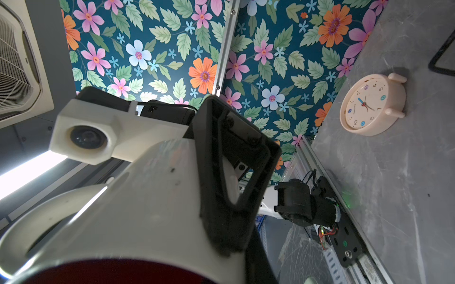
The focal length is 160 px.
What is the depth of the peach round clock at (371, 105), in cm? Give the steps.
Real size ~ 12.7 cm
Edges: (371, 135), (373, 74)
Size in pixels = sqrt((373 - 371)**2 + (135 - 74)**2) = 61 px
Depth = focal length * real size / size in pixels = 160 * 12.7 / 61 = 33.3 cm
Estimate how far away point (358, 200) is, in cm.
35.1
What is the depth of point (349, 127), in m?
0.382
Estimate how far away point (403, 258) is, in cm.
25.0
